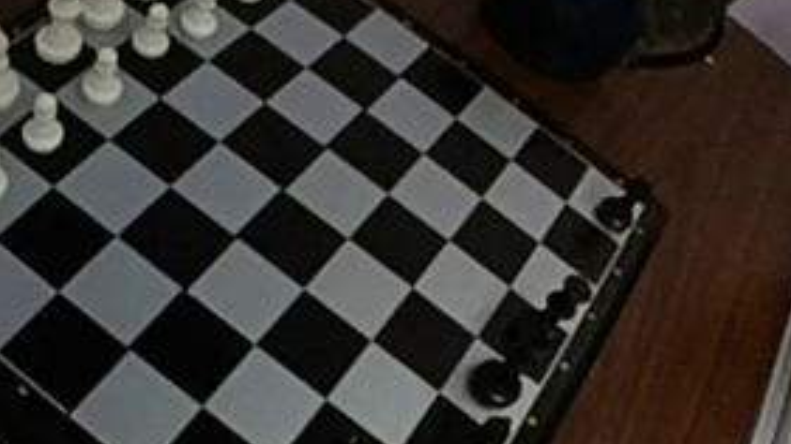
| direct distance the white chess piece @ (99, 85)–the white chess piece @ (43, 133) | 0.03 m |
